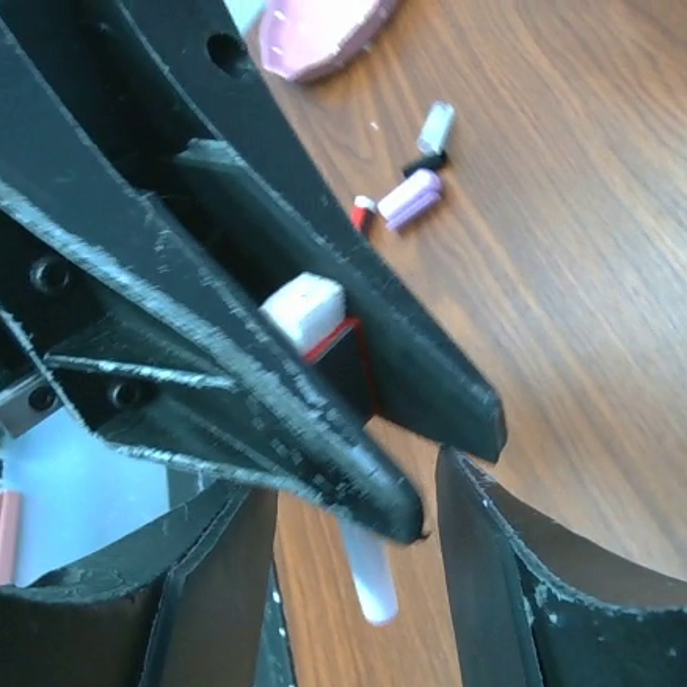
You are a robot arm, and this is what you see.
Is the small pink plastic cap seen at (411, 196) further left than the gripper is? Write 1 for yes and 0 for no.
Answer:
0
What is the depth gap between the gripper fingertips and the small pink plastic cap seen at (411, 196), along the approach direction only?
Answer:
The remaining forward travel before the fingers are even with the small pink plastic cap seen at (411, 196) is 10.5 inches.
